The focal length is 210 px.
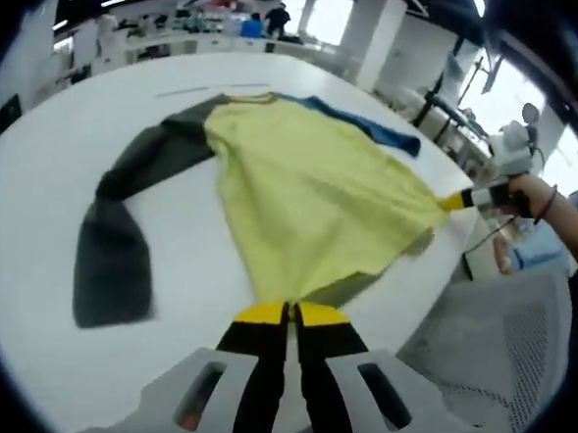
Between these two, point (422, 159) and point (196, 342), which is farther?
point (422, 159)

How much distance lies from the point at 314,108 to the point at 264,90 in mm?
138

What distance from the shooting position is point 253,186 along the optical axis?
20.1cm

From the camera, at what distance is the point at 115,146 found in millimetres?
216

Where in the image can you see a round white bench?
(26, 178)

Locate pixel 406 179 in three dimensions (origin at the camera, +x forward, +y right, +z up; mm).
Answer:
(301, 193, 60)

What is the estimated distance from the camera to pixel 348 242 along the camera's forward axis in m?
0.198

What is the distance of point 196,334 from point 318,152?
26.2 centimetres

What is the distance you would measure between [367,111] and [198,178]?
1.713 feet

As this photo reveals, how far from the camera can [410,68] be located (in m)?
3.064

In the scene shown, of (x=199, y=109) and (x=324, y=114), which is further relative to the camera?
(x=324, y=114)

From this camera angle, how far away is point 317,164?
258 mm

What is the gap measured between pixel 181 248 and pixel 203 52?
226.4 centimetres

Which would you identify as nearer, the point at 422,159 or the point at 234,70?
the point at 422,159

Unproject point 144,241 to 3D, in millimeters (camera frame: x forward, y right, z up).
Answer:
(154, -129, -22)

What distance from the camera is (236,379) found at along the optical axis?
5.0 cm

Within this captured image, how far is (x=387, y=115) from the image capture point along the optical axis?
56.5 cm

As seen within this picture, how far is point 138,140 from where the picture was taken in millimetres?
195
